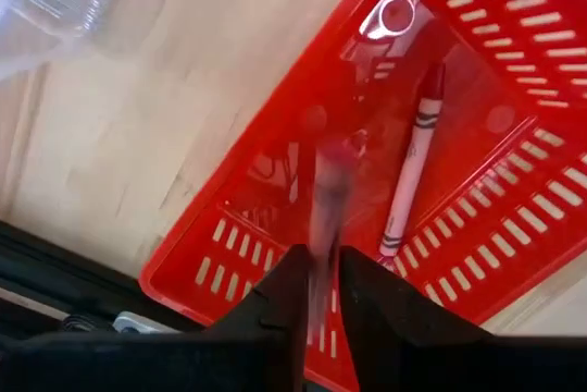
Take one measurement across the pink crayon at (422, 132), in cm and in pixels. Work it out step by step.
Real size ≈ 8.9 cm
Opposite edges: (390, 256), (440, 64)
Size in the image = √((440 - 390)² + (256 - 64)²) = 198 px
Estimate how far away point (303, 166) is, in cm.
16.0
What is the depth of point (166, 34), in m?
0.137
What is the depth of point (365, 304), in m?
0.077
